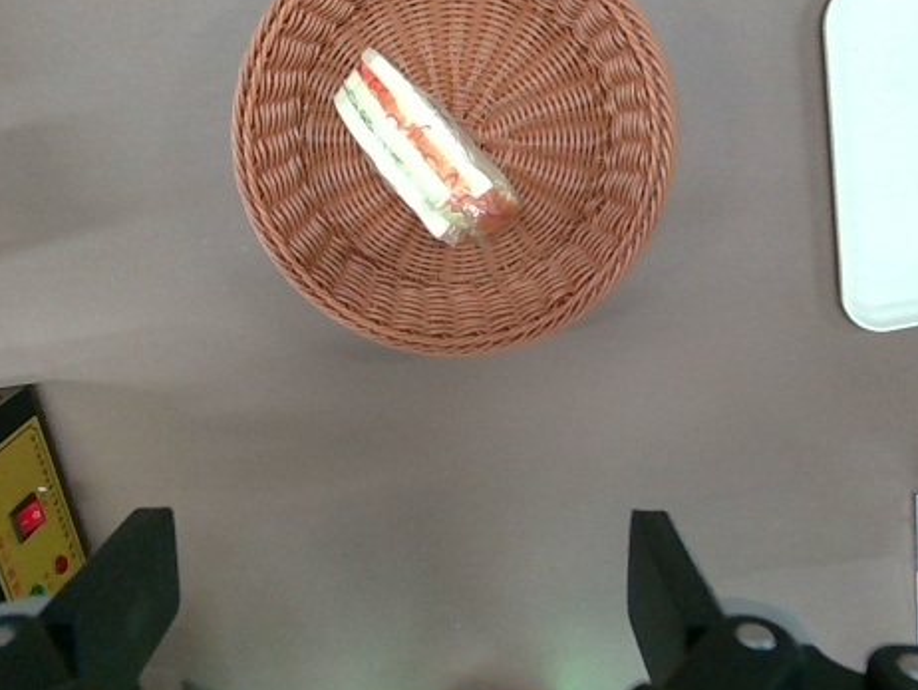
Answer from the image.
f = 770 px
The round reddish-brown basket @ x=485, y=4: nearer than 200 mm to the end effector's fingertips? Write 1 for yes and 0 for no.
0
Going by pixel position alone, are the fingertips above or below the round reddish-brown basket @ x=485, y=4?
below
